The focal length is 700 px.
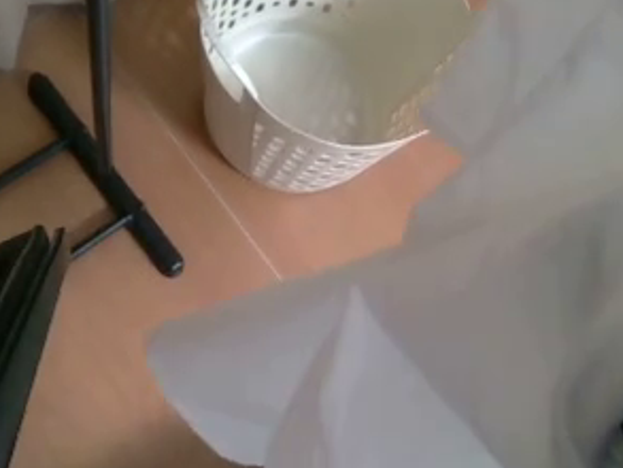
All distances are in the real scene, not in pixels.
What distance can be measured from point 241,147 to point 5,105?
399mm

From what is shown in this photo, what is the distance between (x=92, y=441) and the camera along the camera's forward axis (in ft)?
3.32

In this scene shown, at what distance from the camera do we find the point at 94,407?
3.363 ft

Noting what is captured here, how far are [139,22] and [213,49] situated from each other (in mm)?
369

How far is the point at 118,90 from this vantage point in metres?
1.17

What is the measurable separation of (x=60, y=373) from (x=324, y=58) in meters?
0.71

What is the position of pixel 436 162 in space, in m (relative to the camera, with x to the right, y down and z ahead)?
(0.223, -0.129, 1.297)

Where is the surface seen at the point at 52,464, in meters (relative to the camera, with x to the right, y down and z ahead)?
(-0.386, 0.342, 0.987)

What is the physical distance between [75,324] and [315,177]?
0.43 meters

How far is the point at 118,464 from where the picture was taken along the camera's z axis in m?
1.01

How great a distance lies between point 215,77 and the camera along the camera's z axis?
3.070 feet

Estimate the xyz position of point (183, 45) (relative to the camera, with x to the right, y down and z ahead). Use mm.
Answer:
(-227, -329, 1226)

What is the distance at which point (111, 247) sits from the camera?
3.598 feet

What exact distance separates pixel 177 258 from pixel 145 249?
0.185 feet

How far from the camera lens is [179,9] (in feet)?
4.07

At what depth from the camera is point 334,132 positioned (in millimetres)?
1231

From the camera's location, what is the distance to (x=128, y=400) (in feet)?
3.42
